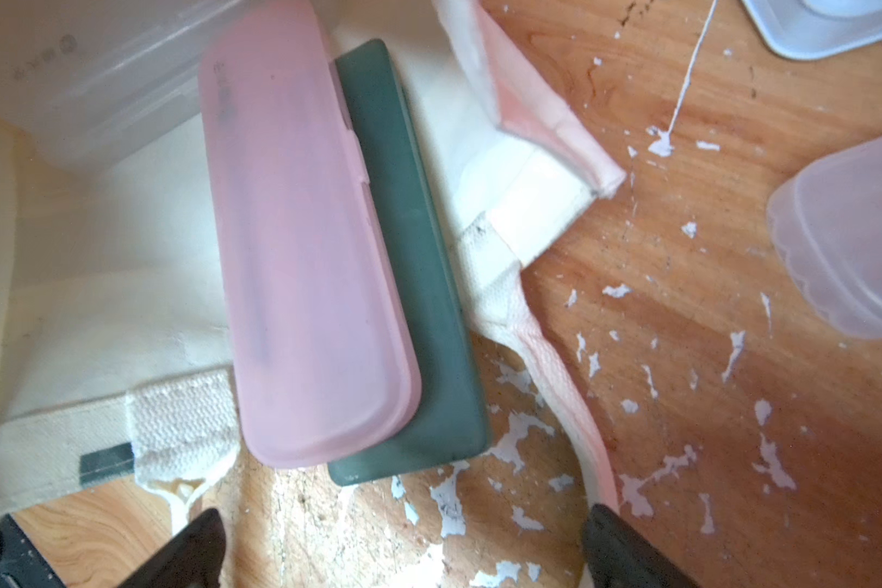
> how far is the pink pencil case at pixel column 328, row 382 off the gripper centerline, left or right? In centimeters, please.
left: 3.0
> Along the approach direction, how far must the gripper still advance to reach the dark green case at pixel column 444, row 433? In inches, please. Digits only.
1.7
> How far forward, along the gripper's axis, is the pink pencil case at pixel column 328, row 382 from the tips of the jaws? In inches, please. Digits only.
2.0
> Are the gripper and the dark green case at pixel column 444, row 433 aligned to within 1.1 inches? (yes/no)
Yes.
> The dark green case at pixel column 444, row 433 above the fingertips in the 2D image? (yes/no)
Yes.
